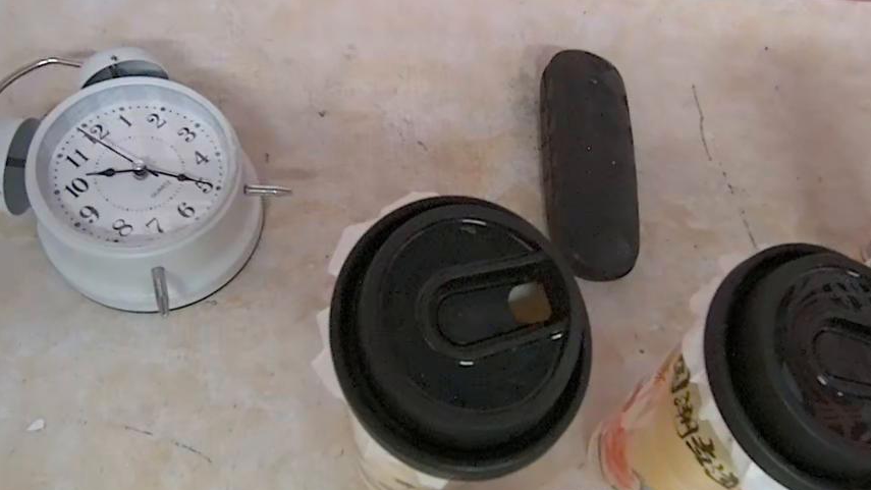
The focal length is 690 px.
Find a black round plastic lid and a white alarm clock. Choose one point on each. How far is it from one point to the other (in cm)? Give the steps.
Black round plastic lid: pixel (460, 344), depth ~ 21.2 cm
White alarm clock: pixel (127, 170), depth ~ 36.2 cm
Difference across the image ~ 19.4 cm
Depth difference = 36.2 - 21.2 = 15.0 cm
Distance = sqrt(difference across the image**2 + depth difference**2) = sqrt(19.4**2 + 15.0**2) = 24.5 cm
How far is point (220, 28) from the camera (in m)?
0.464
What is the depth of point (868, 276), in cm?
25.1
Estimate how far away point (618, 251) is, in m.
0.430
